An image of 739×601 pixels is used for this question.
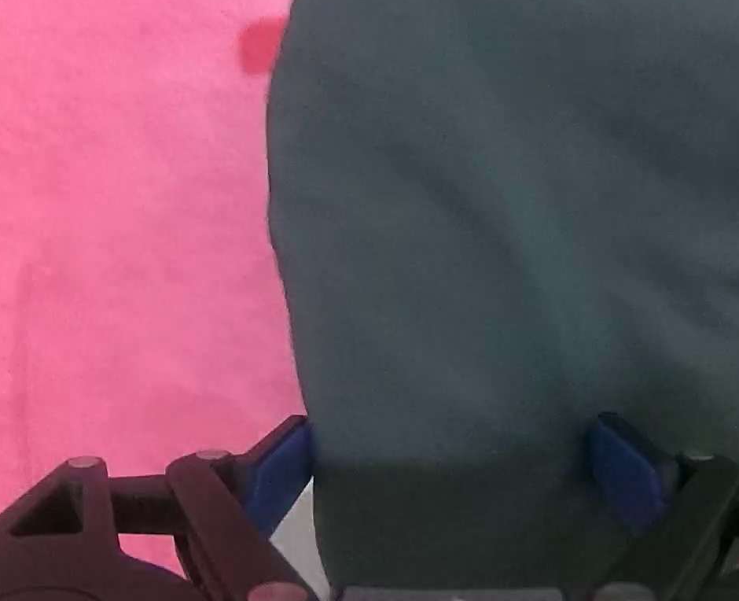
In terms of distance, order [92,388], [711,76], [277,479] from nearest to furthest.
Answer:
[277,479], [711,76], [92,388]

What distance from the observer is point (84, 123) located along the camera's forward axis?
286mm

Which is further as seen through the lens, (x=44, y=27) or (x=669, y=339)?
(x=44, y=27)

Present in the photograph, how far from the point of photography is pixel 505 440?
0.127 metres

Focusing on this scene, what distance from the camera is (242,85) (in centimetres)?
30.8

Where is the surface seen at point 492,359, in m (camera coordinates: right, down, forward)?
(0.028, 0.013, 0.130)

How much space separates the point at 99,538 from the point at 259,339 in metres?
0.209

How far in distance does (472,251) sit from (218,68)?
9.41 inches

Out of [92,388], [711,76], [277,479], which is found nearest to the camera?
[277,479]

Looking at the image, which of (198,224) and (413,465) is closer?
(413,465)

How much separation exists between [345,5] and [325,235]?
0.062 metres

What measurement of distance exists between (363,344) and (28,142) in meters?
0.258

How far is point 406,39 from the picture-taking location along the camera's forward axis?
0.137 meters

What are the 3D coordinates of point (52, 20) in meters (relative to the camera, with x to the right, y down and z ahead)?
(-0.206, -0.168, 0.295)

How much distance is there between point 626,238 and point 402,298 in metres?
0.062

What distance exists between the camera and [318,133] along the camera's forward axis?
5.50 inches

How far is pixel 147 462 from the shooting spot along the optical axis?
254 mm

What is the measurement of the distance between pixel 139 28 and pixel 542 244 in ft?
0.947

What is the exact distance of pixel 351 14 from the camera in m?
0.138

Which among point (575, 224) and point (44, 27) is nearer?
point (575, 224)

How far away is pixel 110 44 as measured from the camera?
11.77 inches

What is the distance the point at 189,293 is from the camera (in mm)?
278

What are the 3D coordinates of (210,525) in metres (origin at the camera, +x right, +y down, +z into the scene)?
(-0.023, 0.031, 0.075)
